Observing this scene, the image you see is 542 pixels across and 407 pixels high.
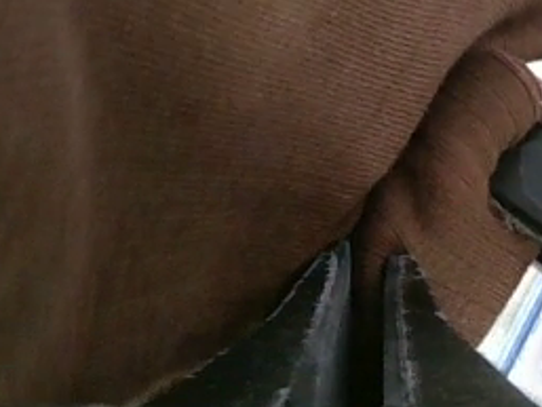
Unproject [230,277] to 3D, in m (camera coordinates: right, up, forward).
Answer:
(-0.006, -0.011, 0.130)

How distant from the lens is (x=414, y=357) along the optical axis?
0.307ft

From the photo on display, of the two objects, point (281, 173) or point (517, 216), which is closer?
point (281, 173)

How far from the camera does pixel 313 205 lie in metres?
0.138

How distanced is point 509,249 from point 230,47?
0.078 meters

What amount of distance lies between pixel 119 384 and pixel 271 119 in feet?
0.144

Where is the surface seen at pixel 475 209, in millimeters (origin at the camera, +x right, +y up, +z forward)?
(40, -1, 156)

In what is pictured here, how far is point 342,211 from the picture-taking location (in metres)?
0.146

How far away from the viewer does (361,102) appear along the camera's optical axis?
0.445ft

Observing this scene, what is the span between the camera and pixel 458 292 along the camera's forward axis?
0.159 metres

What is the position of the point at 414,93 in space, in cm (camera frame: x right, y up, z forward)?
(2.5, 1.9, 14.3)

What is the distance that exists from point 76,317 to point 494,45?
9.5 cm

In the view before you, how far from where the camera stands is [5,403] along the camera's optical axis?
0.351ft

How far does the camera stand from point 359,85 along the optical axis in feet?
0.440

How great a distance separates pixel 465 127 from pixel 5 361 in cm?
9.1

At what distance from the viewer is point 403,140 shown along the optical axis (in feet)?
0.481

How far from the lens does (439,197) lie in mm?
154

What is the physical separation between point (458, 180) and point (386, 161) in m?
0.017

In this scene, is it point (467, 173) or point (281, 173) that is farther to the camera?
point (467, 173)

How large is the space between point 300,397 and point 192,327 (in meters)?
0.047
